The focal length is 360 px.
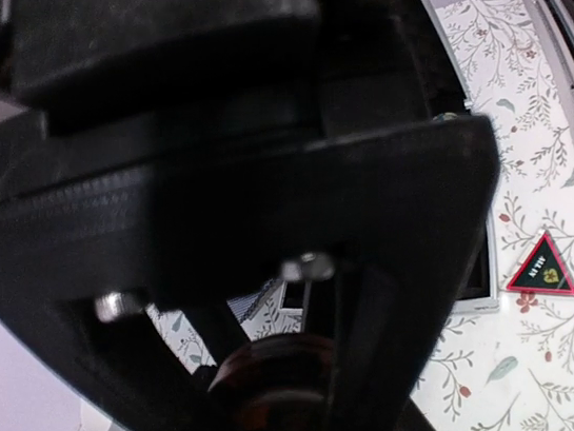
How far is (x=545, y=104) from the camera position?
0.30 m

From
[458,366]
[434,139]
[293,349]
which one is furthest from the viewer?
[458,366]

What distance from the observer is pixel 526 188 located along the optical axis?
0.911 ft

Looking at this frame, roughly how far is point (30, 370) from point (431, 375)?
61.0 cm

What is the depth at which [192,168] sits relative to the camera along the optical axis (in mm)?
34

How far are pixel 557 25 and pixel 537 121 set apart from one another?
0.19 metres

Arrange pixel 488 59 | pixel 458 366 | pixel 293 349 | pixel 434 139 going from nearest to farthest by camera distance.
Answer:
1. pixel 434 139
2. pixel 293 349
3. pixel 458 366
4. pixel 488 59

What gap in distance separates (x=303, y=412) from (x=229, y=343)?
3.6cm

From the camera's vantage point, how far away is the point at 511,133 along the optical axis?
12.26 inches

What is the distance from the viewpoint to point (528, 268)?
9.60 inches

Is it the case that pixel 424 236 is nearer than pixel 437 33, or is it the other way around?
pixel 424 236

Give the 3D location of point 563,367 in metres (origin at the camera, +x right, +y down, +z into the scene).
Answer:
(0.202, 0.114, 0.193)

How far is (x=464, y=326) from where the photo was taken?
260 millimetres

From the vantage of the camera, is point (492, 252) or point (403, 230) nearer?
point (403, 230)

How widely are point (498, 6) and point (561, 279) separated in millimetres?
412

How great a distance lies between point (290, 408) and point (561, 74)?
431mm

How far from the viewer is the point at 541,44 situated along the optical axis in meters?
0.33

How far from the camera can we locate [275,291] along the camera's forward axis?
40.3 cm

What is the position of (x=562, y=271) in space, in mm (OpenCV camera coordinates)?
(216, 46, 222)

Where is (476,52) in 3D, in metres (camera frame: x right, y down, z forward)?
(0.248, -0.211, 0.391)

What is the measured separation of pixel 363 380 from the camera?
5.2cm

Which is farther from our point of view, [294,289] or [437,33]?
[294,289]
